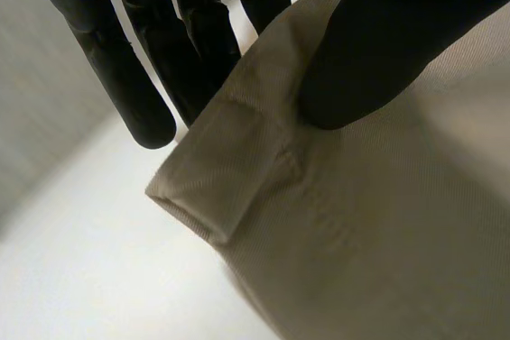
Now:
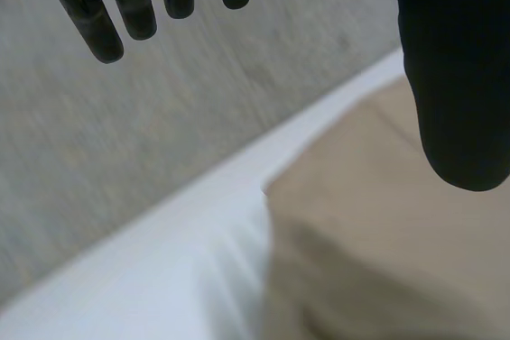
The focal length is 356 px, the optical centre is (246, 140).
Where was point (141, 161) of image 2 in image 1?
[100, 86]
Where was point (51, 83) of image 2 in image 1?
out of view
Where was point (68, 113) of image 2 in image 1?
[18, 54]
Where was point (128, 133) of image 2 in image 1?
[81, 63]
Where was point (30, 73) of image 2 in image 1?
out of view
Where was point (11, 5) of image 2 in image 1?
out of view
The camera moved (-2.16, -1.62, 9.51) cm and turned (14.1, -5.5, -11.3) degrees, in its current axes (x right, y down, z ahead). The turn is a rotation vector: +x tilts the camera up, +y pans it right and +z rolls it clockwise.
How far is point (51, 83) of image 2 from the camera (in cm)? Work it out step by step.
Match in image 1: out of view, so can't triangulate
Estimated depth ~ 54.9 cm
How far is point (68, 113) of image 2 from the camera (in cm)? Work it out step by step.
Match in image 1: (18, 54)
Lens distortion: small
With the camera's turn undone = (18, 54) rotated by (-14.1, 5.5, 11.3) degrees = (82, 109)
Disparity in x = 82 - 68 = 14 px
Pixels from centre = 82 - 246 = -164 px
Depth = (focal length * move right - pixels from centre * move ahead) / disparity = (356 * (-2.16) - (-164) * 9.51) / 14 = (-768.96 - (-1559.64)) / 14 = 790.68 / 14 = 56.5 cm
